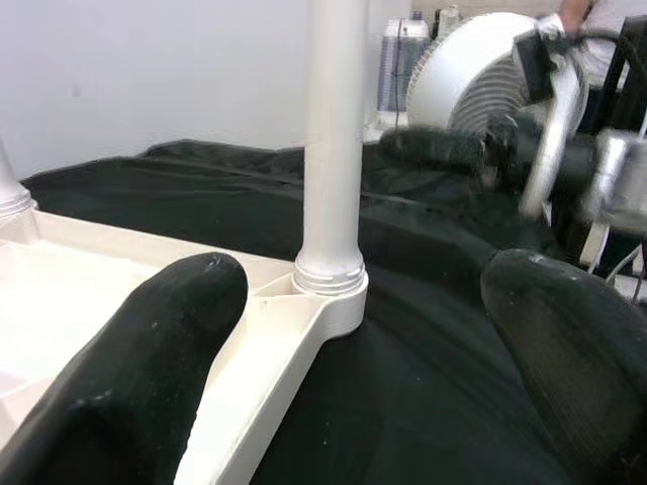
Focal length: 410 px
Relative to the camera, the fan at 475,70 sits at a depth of 59.3 centimeters.
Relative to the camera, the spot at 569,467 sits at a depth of 7.0 centimeters.
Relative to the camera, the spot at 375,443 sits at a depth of 22.9 centimeters.
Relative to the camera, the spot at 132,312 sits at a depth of 7.0 centimeters.
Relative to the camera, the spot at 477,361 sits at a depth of 27.8 centimeters.
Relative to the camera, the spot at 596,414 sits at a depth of 6.6 centimeters.
